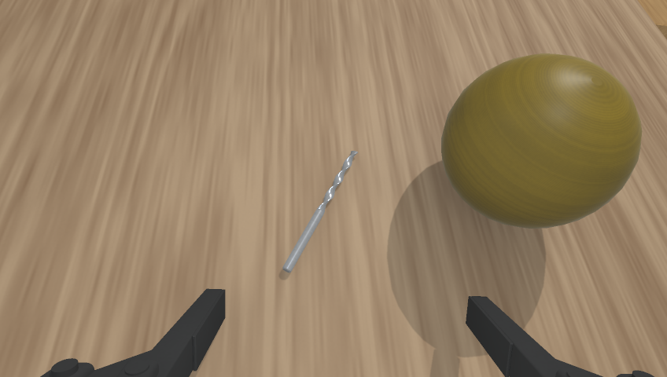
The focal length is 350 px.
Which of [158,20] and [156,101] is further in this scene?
[158,20]

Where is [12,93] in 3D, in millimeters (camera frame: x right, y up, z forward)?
(-142, 42, 154)

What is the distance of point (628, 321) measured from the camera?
0.472 ft

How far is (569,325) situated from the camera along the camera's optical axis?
0.458ft

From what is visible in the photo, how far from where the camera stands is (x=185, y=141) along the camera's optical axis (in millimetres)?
155

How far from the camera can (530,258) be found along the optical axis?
0.151m

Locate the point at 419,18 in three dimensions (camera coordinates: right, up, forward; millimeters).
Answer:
(55, 109, 222)

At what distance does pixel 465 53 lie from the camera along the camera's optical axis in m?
0.211

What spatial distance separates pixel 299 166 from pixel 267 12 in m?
0.107

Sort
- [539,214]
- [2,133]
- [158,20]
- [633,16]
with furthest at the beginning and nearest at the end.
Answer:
[633,16]
[158,20]
[2,133]
[539,214]

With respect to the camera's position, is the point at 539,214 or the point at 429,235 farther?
the point at 429,235

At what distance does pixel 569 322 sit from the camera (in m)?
0.140

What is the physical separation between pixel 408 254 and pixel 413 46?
0.130m

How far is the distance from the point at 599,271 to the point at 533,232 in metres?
0.031

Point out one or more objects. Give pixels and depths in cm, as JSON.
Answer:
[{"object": "ball", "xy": [541, 140], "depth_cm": 10.7}]

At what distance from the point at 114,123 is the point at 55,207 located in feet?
0.140

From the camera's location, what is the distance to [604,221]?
16.6 centimetres

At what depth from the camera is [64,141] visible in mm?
146
